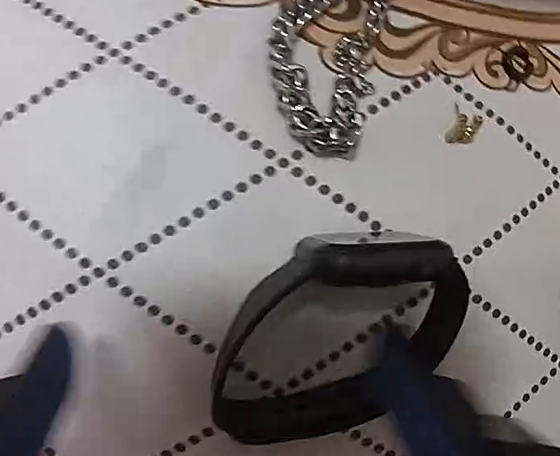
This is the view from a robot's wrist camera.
Compared with pixel (458,123), is pixel (75,206) farther from the camera? (yes/no)
Answer:
No
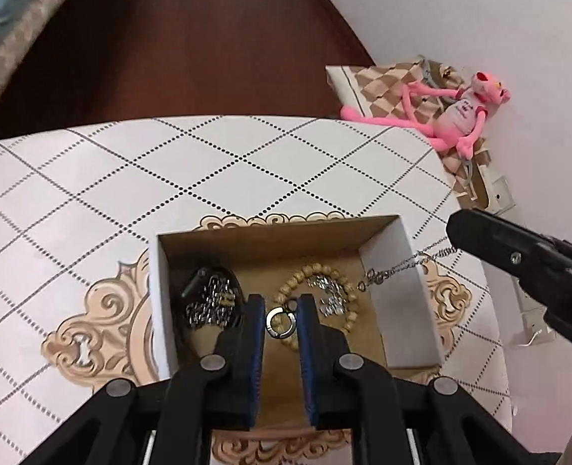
Compared with pixel (163,92), is pixel (288,88) farther from the camera? (yes/no)
Answer:
Yes
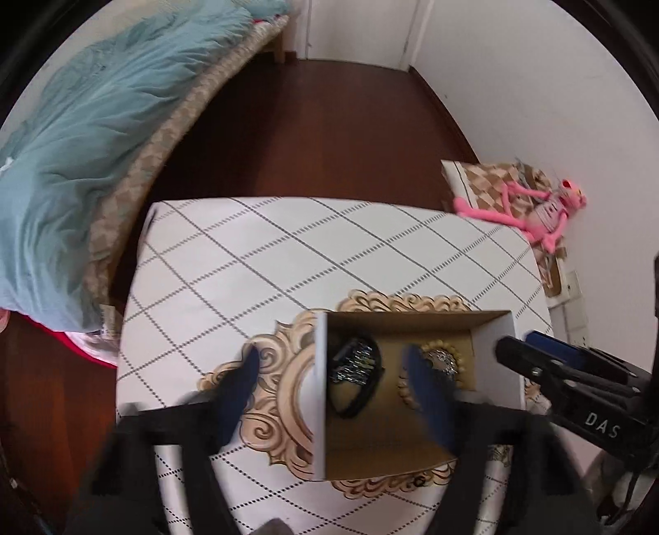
Compared with pixel (447,417), is pixel (316,119) farther from the camera? (yes/no)
Answer:
Yes
